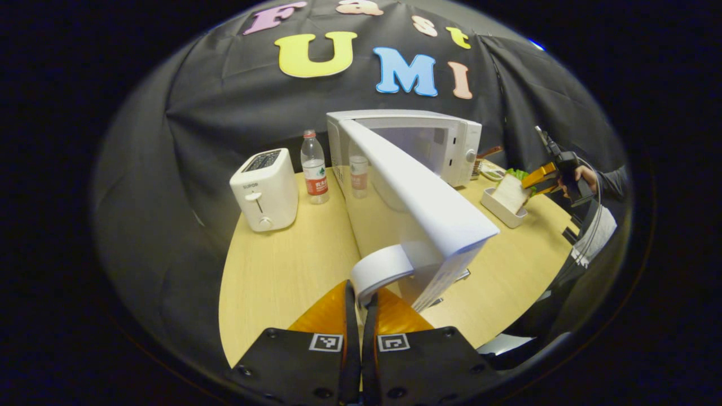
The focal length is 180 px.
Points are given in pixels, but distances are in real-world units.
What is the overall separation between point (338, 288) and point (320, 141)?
2.203 feet

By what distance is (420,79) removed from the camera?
640 mm

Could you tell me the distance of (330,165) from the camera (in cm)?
73.1

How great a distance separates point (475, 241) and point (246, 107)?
748mm

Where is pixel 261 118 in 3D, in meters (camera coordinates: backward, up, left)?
(-0.514, 0.369, 0.366)

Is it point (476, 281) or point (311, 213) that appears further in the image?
point (311, 213)

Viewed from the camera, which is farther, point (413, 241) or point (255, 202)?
point (255, 202)

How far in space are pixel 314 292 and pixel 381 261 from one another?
246 mm

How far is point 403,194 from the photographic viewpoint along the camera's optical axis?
4.14 inches

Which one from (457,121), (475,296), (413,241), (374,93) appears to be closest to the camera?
(413,241)

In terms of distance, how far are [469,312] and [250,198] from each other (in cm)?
50.6

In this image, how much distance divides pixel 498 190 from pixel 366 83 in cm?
68.6

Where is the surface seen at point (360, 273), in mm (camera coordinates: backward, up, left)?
(-107, -48, 1)

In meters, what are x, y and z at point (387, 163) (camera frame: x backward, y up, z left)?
(-0.137, 0.039, -0.021)

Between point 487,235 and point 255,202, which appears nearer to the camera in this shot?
point 487,235

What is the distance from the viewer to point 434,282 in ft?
0.29

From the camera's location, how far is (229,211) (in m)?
0.66

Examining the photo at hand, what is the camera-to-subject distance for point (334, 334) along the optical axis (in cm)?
6.9

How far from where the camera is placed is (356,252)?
0.38 meters

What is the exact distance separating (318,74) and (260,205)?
1.945 ft

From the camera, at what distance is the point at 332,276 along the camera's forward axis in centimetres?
32.1

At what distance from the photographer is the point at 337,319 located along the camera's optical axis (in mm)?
83

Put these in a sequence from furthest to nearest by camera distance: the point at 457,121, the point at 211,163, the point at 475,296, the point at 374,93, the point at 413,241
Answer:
1. the point at 374,93
2. the point at 211,163
3. the point at 457,121
4. the point at 475,296
5. the point at 413,241
